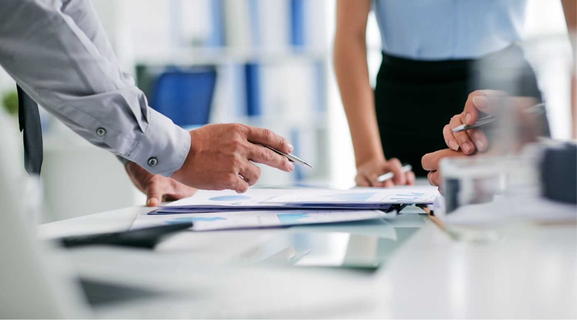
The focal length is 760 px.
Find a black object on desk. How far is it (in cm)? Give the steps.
Location: (126, 237)
Opposite edges: (61, 242), (191, 225)
Size in pixels = √((191 − 61)² + (242 − 225)²) = 131 px
Physical size ≈ 16.3 cm
Distance from the camera = focal length × physical size / size in pixels = 760 × 16.3 / 131 = 94.6 cm
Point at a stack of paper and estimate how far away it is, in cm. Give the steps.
Location: (285, 207)
Opposite edges: (135, 221), (437, 196)
Size in pixels = √((437 − 135)² + (221 − 196)²) = 303 px
Physical size ≈ 43.9 cm
Distance from the camera = focal length × physical size / size in pixels = 760 × 43.9 / 303 = 110.1 cm
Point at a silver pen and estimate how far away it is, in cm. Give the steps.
Location: (290, 157)
Opposite edges: (260, 145), (313, 167)
Size in pixels = √((313 − 260)² + (167 − 145)²) = 57 px
Physical size ≈ 8.8 cm
Distance from the camera = focal length × physical size / size in pixels = 760 × 8.8 / 57 = 117.3 cm
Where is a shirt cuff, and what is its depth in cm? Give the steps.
Location: (161, 146)
Opposite edges: (155, 173), (167, 118)
Size in pixels = √((167 − 155)² + (173 − 118)²) = 56 px
Physical size ≈ 8.6 cm
Distance from the camera = focal length × physical size / size in pixels = 760 × 8.6 / 56 = 116.7 cm
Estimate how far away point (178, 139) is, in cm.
113.7
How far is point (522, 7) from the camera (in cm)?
143.0
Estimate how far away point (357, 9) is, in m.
1.651
